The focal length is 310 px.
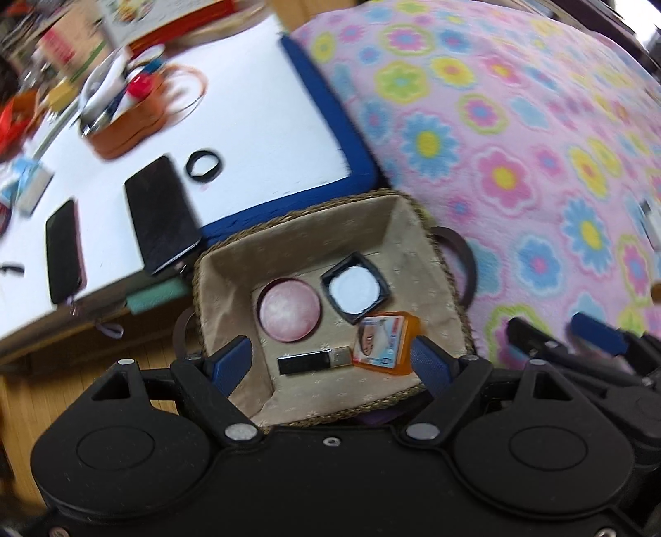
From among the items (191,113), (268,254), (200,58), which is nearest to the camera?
(268,254)

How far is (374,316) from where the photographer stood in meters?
0.316

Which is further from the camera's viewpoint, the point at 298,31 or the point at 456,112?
the point at 298,31

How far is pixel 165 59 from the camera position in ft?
1.453

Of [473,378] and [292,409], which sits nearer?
[473,378]

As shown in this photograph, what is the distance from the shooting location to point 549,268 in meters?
0.218

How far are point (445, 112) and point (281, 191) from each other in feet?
0.648

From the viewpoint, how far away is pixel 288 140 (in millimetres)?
359

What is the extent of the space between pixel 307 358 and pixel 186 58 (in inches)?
22.65

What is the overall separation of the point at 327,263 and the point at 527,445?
32.1 cm

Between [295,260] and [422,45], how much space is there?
316 millimetres

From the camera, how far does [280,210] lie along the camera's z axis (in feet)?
1.044

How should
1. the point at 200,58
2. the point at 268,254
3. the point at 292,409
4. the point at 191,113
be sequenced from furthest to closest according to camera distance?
the point at 200,58
the point at 191,113
the point at 268,254
the point at 292,409

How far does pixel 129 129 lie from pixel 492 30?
572 mm

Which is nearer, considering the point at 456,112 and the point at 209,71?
the point at 456,112

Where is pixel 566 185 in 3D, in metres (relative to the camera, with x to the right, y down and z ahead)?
(0.221, -0.080, 0.223)

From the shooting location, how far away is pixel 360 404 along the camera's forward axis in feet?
0.793

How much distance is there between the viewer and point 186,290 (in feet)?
1.162

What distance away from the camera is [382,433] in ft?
0.199

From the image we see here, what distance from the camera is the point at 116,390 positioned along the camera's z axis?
75 millimetres

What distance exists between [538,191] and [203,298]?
0.332 metres

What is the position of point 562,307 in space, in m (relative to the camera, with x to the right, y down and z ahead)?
(0.195, 0.032, 0.208)

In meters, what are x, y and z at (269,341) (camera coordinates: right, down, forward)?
(-0.074, 0.084, 0.347)
